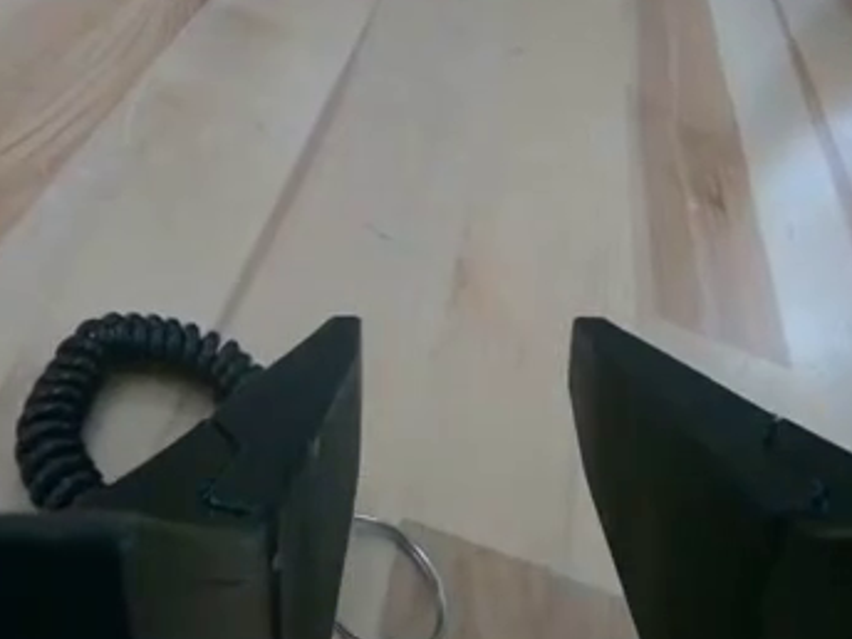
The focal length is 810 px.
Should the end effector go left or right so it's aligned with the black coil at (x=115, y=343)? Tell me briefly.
Left, I think.
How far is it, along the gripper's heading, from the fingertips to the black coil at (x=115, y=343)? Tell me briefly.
Around 3.0 cm forward.
